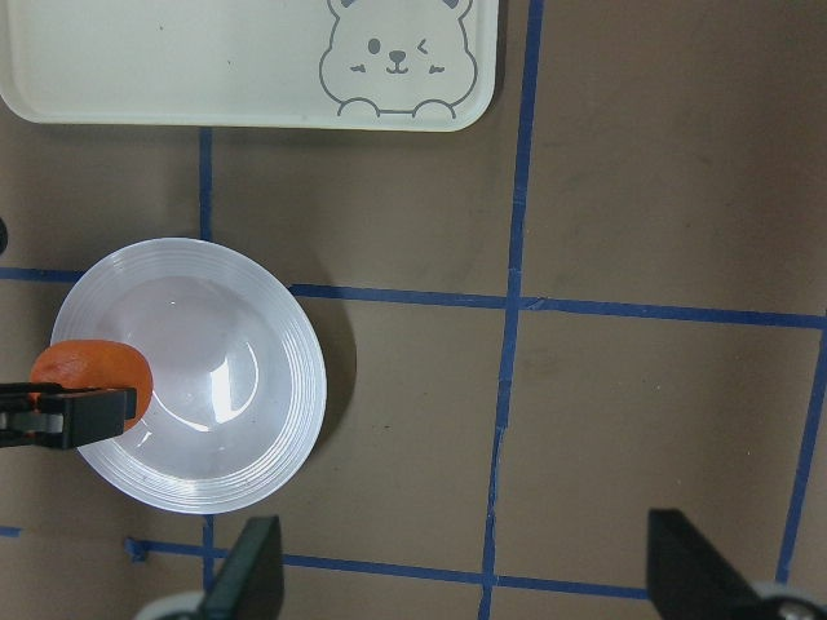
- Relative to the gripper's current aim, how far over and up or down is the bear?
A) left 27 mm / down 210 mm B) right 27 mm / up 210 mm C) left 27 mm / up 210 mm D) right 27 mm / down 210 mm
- C
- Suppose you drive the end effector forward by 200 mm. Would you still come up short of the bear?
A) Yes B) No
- A
